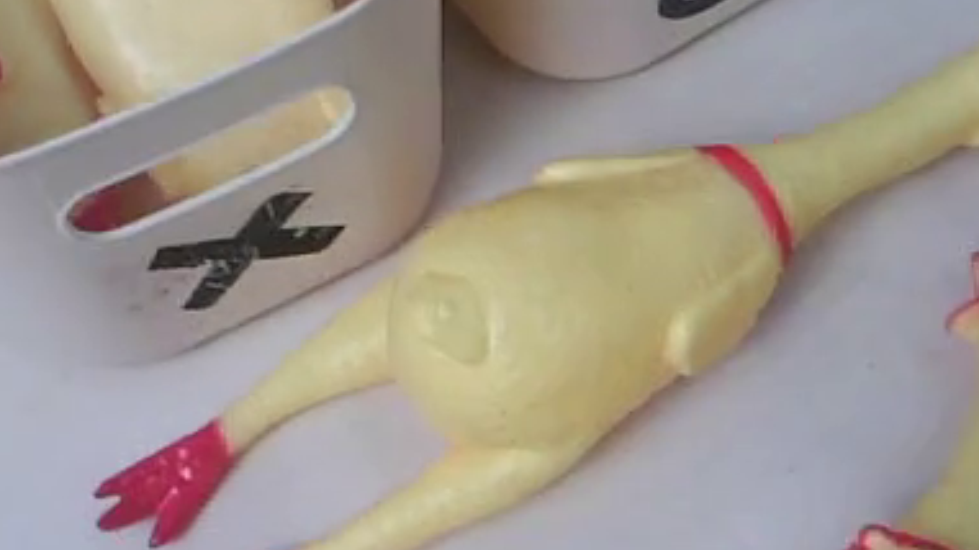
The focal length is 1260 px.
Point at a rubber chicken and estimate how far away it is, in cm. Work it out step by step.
Position in the image: (558, 301)
Opposite edges: (539, 173), (687, 377)
Apparent span = √((687 − 539)² + (377 − 173)²) = 252 px
Real span ≈ 7.6 cm
Distance = focal length × real span ÷ apparent span = 1260 × 7.6 ÷ 252 = 38.0 cm
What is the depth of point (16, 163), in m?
0.284
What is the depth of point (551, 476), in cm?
38.0
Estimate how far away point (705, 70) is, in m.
0.467
